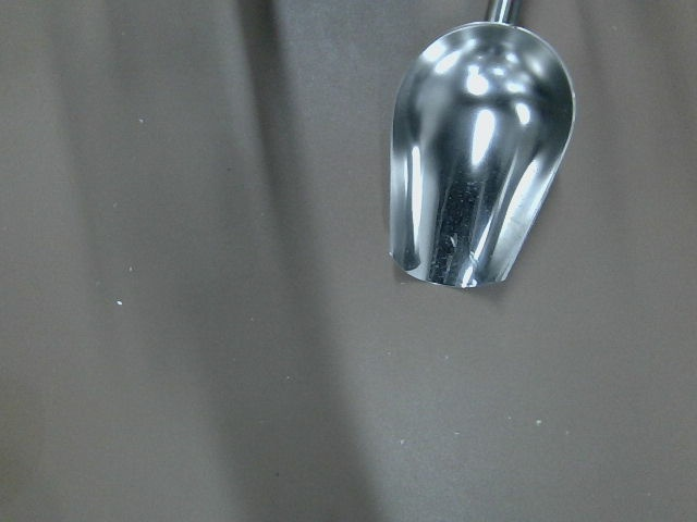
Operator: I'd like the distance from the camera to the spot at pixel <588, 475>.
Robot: 31.0 centimetres.
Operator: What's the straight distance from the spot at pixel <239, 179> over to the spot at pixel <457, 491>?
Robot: 24.0 centimetres or so.
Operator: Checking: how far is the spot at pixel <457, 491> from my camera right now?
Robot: That's 31.6 centimetres.
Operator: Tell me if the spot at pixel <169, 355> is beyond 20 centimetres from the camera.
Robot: Yes.
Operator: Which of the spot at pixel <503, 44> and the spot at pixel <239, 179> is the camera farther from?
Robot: The spot at pixel <239, 179>, it's more distant.
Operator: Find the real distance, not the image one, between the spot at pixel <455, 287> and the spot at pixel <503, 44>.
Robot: roughly 14.0 centimetres
